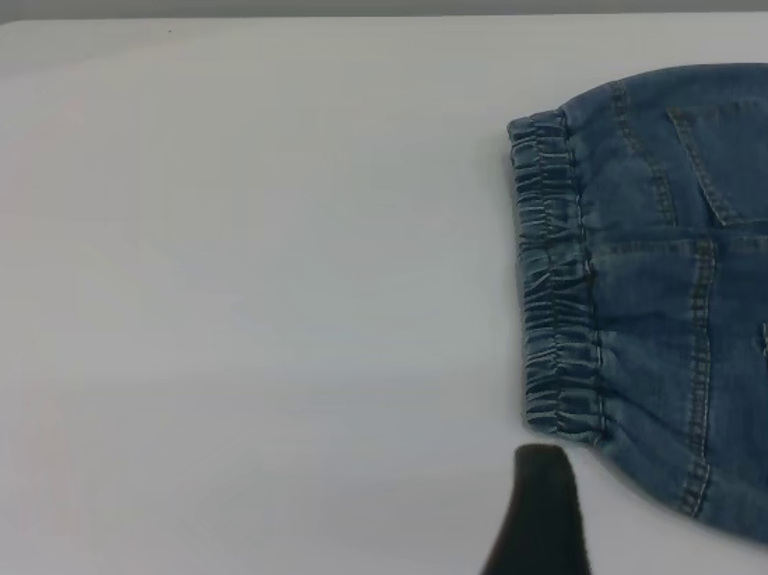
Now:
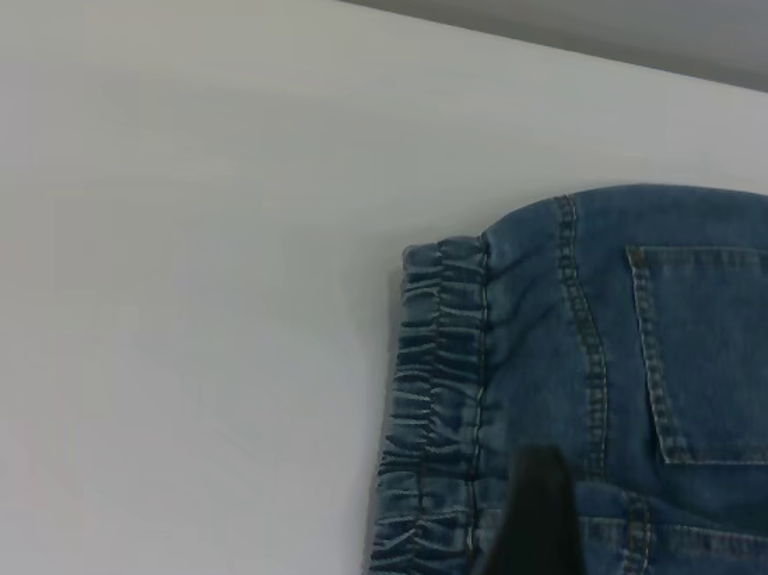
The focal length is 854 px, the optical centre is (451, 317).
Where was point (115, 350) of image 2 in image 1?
[334, 219]
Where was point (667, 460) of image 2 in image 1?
[724, 223]
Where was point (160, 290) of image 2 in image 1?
[354, 185]
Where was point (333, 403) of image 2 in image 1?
[479, 230]
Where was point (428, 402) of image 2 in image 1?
[543, 209]
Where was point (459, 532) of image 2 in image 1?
[579, 265]
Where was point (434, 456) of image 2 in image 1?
[554, 239]
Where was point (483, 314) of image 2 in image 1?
[570, 155]
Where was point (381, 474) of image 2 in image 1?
[520, 255]
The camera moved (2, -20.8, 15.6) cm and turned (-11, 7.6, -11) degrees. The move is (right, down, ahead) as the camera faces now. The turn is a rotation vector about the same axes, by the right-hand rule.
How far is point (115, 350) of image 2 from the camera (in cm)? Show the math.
Match in image 1: (334, 219)
Lens distortion: small
With the camera's turn undone = (334, 219) rotated by (11, -7.6, 11) degrees = (247, 9)
Disparity in y = 9 - 350 = -341 px
Pixels from centre = 9 - 317 = -308 px
Depth = (focal length × move down - pixels from centre × move ahead) / disparity = (854 × (-20.8) - (-308) × 15.6) / (-341) = (-17763.2 - (-4804.8)) / (-341) = -12958.4 / (-341) = 38.0 cm
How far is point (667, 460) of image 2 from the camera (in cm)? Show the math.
Match in image 1: (724, 223)
Lens distortion: small
With the camera's turn undone = (724, 223) rotated by (11, -7.6, 11) degrees = (639, 103)
Disparity in y = 103 - 460 = -357 px
Pixels from centre = 103 - 317 = -214 px
Depth = (focal length × move down - pixels from centre × move ahead) / disparity = (854 × (-20.8) - (-214) × 15.6) / (-357) = (-17763.2 - (-3338.4)) / (-357) = -14424.8 / (-357) = 40.4 cm
